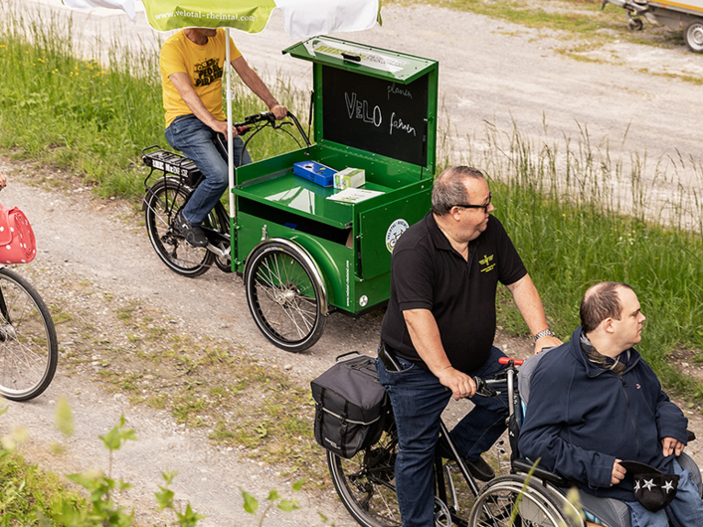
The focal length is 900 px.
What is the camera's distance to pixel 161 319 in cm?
672

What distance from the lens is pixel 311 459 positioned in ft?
17.1

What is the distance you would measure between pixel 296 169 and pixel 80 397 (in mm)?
2409

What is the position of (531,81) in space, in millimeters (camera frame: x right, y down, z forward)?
(2755, -2794, 13803)

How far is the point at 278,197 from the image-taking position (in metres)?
6.51

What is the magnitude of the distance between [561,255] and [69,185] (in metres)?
4.91

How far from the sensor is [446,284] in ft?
13.6

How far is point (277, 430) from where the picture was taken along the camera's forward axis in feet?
18.0

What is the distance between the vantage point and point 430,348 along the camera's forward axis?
4030mm

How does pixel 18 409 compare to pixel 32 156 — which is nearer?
pixel 18 409

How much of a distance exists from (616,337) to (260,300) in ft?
12.4

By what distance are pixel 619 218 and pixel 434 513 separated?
4.13 meters

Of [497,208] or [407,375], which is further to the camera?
[497,208]

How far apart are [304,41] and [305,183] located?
1.08m

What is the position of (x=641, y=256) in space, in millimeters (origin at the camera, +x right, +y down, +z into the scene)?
(2220, -57, 6916)

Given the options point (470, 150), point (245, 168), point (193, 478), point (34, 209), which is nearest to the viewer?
point (193, 478)

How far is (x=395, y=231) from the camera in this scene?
606cm

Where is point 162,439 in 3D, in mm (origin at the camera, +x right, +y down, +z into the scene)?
(-1133, 1053, 5347)

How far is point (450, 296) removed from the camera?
4.16m

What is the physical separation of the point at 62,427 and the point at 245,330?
4.58m

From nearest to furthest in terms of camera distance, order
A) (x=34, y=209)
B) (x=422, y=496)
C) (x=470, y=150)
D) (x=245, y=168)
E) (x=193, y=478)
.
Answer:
(x=422, y=496) < (x=193, y=478) < (x=245, y=168) < (x=34, y=209) < (x=470, y=150)

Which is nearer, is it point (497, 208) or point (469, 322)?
point (469, 322)

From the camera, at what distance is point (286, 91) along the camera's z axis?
10.6 meters
